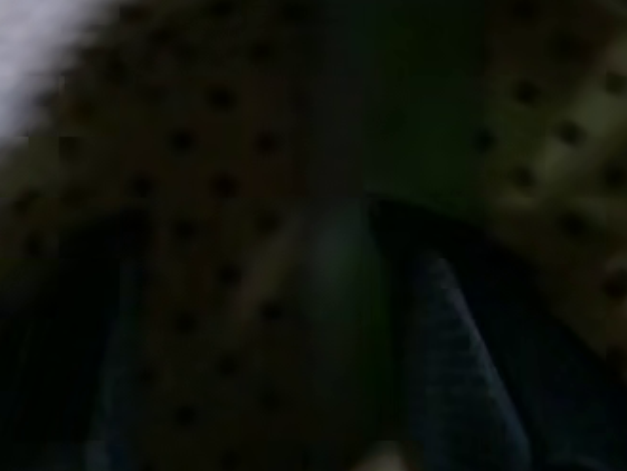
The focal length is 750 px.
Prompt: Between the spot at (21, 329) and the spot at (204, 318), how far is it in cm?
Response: 3.2

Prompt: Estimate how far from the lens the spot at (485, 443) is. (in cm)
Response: 6.8

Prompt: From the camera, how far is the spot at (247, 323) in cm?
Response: 9.7

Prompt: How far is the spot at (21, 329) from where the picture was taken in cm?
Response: 6.7

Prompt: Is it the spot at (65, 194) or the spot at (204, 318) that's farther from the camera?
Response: spot at (204, 318)

